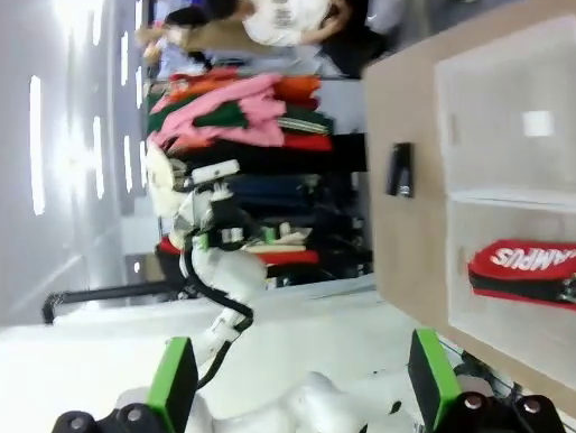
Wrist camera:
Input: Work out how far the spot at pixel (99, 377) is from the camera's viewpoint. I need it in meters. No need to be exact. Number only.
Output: 1.70
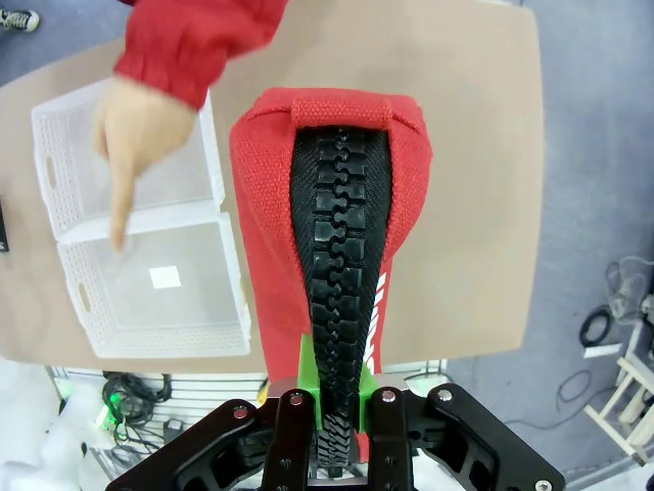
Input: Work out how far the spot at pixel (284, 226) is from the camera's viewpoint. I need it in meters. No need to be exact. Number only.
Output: 0.09
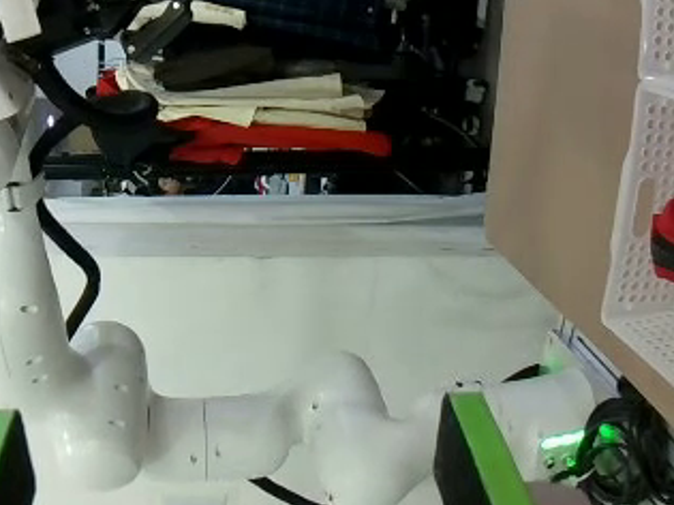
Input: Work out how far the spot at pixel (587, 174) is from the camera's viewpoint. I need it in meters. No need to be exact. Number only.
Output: 0.82
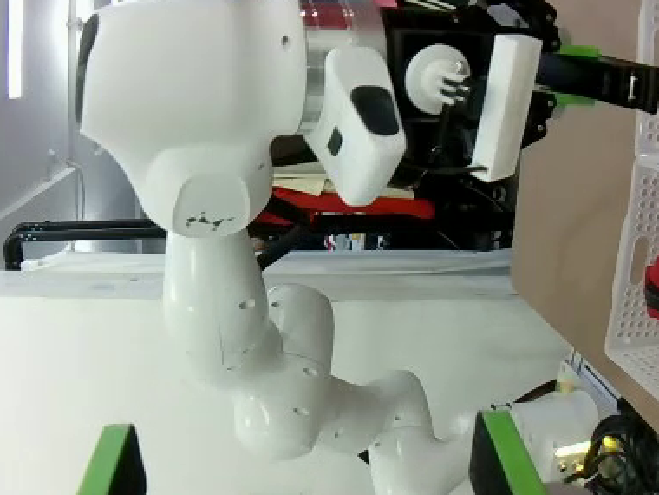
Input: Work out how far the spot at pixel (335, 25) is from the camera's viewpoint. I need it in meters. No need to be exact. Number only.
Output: 0.34
